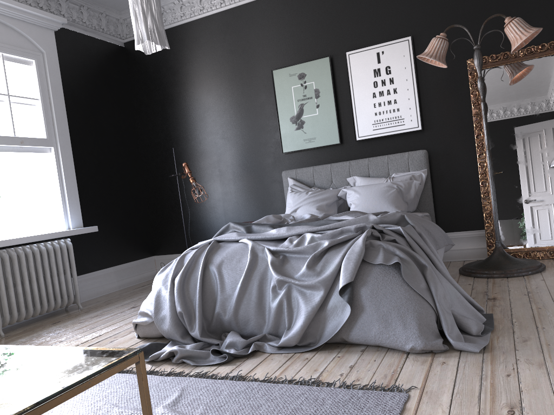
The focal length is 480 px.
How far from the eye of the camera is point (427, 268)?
120 inches

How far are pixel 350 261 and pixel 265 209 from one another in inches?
135

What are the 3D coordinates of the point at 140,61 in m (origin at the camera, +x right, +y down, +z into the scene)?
(-1.99, -2.27, 7.00)

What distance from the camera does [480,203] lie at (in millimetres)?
5306

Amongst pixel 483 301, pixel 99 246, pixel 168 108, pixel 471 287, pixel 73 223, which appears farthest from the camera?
pixel 168 108

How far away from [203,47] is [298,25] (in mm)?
1395

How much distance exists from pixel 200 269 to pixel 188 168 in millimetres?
2678

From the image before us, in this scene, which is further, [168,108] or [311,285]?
[168,108]

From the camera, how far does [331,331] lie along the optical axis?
3019mm

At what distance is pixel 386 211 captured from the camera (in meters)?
4.76

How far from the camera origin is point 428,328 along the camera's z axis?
2784mm

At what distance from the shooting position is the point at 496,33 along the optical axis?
508 centimetres

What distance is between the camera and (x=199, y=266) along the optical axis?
3667 millimetres

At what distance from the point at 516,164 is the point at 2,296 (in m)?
5.32

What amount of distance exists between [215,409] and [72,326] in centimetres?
285

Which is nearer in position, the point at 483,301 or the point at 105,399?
the point at 105,399

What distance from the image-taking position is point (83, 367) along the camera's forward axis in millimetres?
1463

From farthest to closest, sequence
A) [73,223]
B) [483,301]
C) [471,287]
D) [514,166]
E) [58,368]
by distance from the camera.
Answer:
1. [73,223]
2. [514,166]
3. [471,287]
4. [483,301]
5. [58,368]

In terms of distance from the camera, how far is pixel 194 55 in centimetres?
662

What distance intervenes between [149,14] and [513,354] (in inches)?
103

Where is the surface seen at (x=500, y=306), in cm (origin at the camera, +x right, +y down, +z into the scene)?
(161, 65, 347)

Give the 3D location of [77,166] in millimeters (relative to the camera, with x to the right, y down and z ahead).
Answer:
(-2530, -647, 6088)
